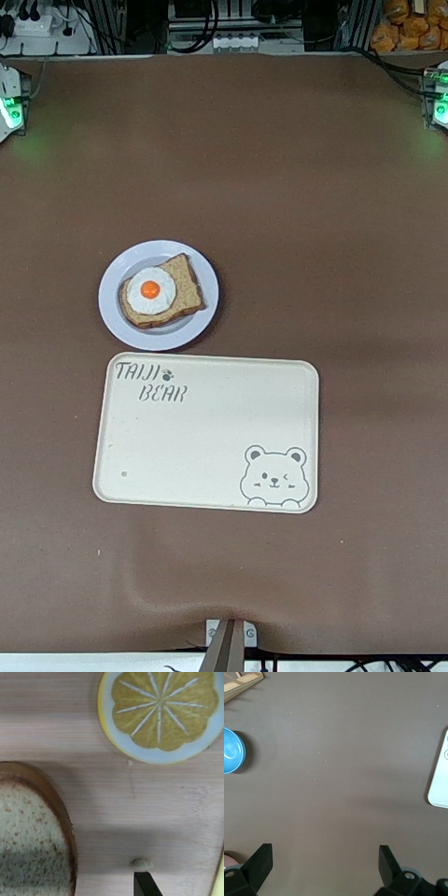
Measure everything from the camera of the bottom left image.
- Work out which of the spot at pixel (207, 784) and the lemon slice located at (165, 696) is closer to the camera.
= lemon slice located at (165, 696)
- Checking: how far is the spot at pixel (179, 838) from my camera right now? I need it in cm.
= 17.8
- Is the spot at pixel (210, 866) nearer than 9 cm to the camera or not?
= nope
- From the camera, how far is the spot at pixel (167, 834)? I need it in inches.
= 6.9
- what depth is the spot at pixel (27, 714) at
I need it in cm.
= 14.3
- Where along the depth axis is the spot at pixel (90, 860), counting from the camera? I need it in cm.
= 18.3
